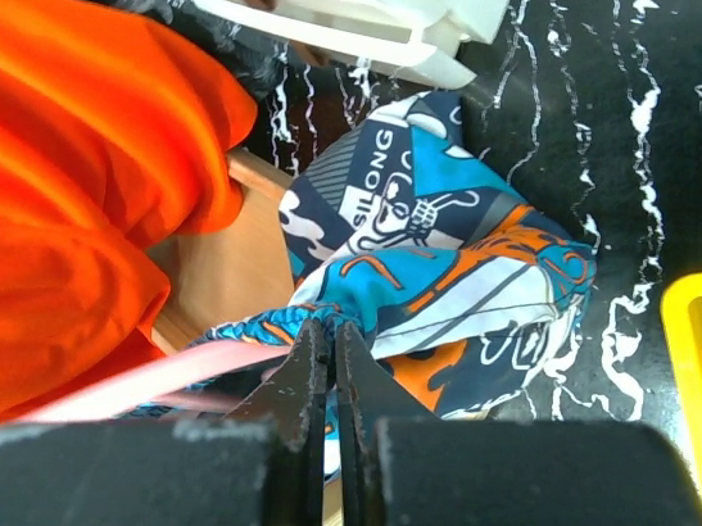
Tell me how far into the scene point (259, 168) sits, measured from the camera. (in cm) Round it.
49 centimeters

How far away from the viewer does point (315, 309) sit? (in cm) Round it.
15 centimeters

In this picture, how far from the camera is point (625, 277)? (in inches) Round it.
14 inches

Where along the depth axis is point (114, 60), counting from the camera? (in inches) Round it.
14 inches

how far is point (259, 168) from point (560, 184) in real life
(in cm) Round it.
27 centimeters

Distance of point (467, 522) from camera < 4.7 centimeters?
yes

